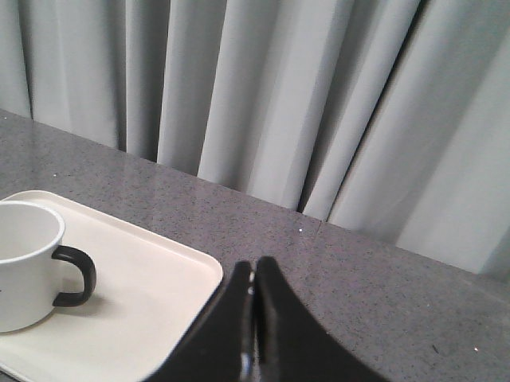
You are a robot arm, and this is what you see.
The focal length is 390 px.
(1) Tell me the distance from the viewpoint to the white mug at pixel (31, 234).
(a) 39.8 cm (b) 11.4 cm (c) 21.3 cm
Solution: (a)
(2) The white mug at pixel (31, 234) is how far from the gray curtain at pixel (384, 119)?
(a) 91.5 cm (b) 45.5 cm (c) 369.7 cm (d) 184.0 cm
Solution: (b)
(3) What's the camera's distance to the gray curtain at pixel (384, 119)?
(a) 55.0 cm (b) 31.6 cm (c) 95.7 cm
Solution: (a)
